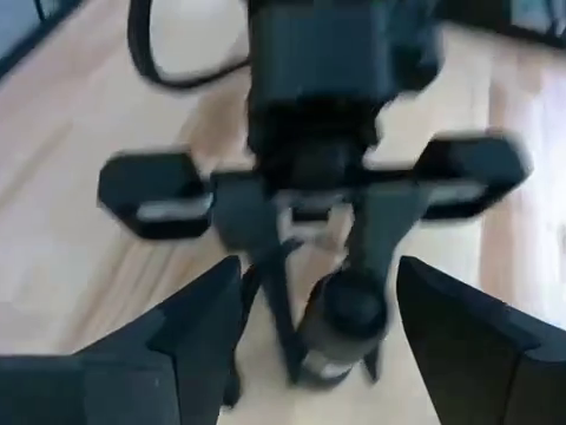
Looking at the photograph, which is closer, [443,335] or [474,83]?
[443,335]

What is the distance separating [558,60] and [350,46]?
383 mm

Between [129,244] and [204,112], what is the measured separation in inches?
5.02

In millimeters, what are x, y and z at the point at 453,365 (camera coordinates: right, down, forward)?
(35, 31, 76)

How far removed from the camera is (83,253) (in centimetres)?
24.4

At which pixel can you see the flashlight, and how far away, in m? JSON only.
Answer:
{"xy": [339, 319], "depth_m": 0.119}

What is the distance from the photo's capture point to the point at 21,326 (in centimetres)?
21.9

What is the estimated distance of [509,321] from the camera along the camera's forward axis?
67mm

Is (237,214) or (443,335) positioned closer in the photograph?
(443,335)

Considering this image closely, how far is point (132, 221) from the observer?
0.176 meters

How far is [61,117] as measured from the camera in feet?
1.004

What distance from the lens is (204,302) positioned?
0.076 metres

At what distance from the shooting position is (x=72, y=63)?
0.342m

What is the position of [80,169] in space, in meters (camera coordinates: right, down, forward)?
(-0.145, -0.031, 0.278)

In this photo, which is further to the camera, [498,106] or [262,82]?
[498,106]

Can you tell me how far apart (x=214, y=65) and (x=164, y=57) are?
0.152ft

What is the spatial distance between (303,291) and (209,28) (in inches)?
11.13

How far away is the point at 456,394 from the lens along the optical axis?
0.249ft
